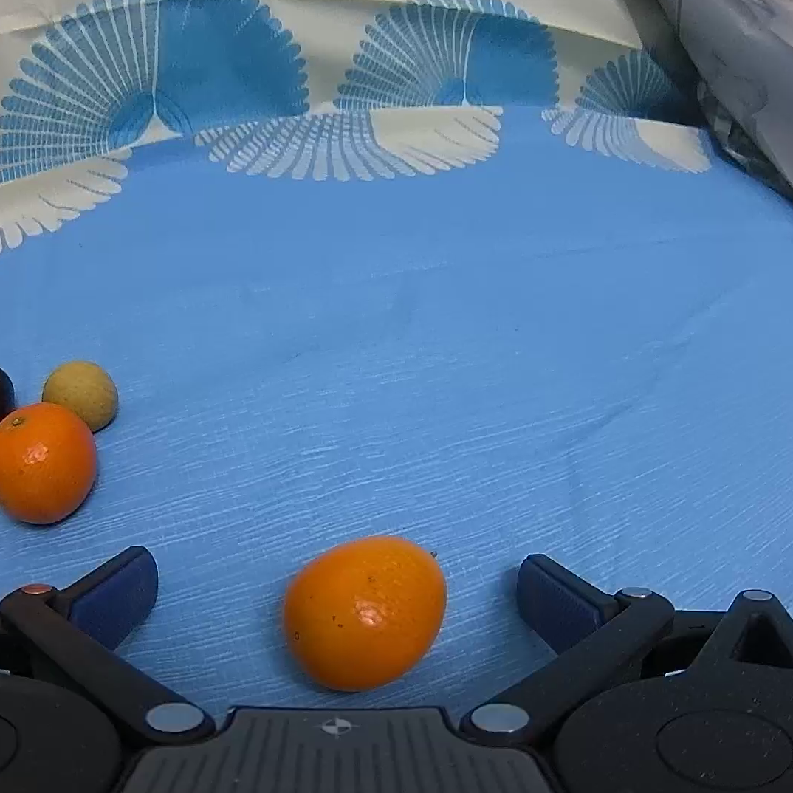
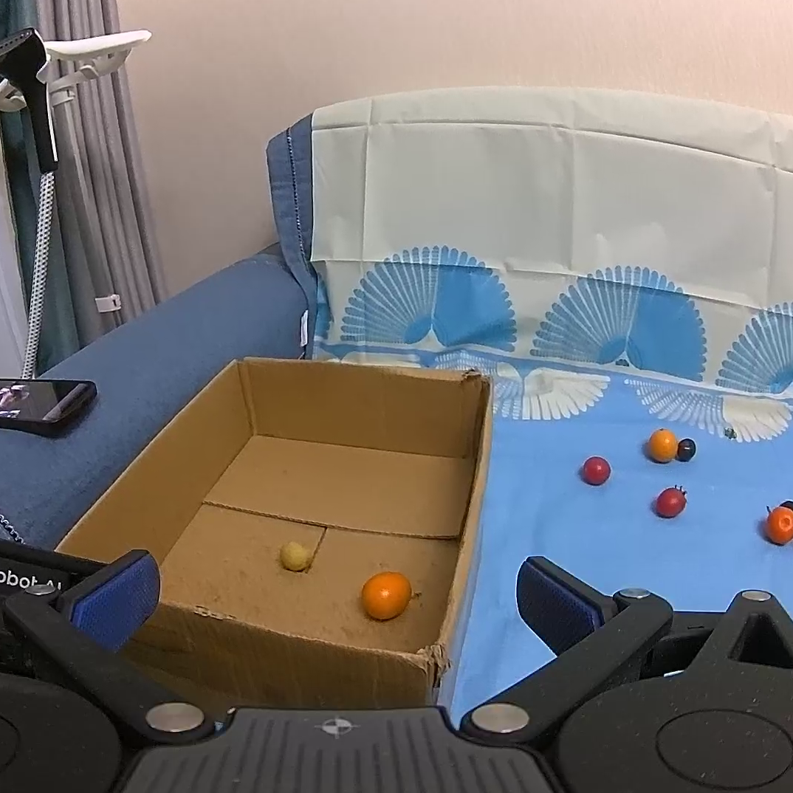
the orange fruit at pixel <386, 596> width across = 4.0 cm.
